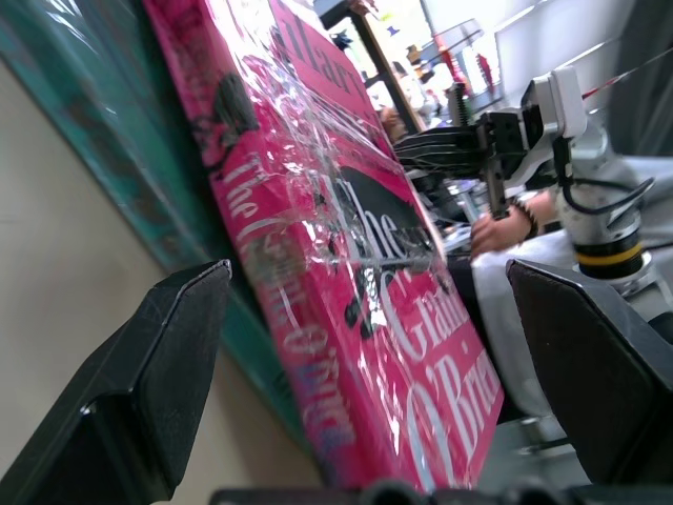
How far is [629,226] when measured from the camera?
0.397m

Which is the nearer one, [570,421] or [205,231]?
[570,421]

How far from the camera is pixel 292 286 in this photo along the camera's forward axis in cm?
12.8

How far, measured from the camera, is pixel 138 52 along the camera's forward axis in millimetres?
143

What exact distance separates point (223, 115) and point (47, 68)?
5.1 cm

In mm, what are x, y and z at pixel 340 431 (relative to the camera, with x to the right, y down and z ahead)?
(1, 53, 122)

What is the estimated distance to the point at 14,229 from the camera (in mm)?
103

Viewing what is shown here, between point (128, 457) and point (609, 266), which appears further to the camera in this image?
point (609, 266)

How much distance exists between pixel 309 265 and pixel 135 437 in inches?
2.90

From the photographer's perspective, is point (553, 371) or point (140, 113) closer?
point (553, 371)

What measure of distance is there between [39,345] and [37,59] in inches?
3.29

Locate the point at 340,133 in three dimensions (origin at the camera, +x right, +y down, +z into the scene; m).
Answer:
(0.002, -0.061, 0.208)

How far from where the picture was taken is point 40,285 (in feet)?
0.337

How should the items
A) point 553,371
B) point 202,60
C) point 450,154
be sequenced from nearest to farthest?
point 553,371, point 202,60, point 450,154

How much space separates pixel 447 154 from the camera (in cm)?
35.8

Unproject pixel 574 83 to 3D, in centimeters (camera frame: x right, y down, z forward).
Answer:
(18.8, -13.5, 32.5)

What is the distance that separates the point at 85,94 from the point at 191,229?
5.0 cm

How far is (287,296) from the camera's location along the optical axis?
129mm

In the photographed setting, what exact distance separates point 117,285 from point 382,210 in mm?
129

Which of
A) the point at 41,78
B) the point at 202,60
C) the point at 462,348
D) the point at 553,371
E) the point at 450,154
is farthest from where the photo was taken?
the point at 450,154

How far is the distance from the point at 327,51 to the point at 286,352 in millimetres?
201

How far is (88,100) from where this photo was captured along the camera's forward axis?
0.400 ft

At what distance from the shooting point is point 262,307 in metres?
0.131
